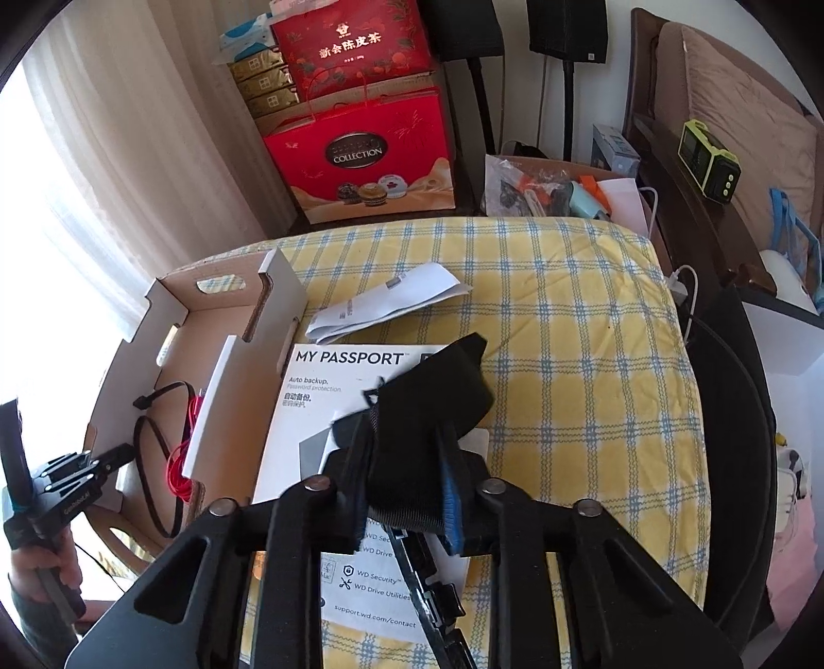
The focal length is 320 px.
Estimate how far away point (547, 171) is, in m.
0.523
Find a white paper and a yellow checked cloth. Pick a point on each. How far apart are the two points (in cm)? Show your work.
White paper: at (427, 284), depth ≈ 21.2 cm
Yellow checked cloth: at (596, 412), depth ≈ 16.7 cm
Offset across the image ≈ 13.2 cm
Depth offset = 21.2 − 16.7 = 4.5 cm
Total distance = √(offset across the image² + depth offset²) = √(13.2² + 4.5²) = 13.9 cm
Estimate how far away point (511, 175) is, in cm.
53.1
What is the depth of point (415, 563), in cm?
10.4
